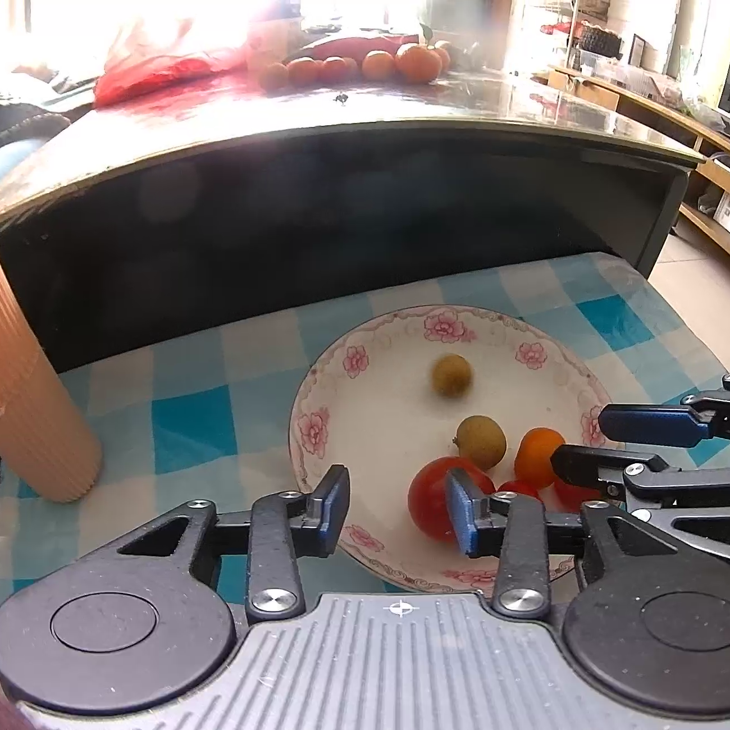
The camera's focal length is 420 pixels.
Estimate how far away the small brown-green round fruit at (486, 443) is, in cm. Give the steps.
Physical span: about 2.9 cm
Edge pixels: (459, 426), (504, 455)
Apparent span = sqrt((504 - 459)^2 + (455 - 426)^2) = 54 px
Depth = focal length * physical span / apparent span = 420 * 2.9 / 54 = 22.6 cm
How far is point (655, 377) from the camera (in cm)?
29.0
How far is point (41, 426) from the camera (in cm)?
15.4
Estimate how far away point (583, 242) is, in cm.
36.5
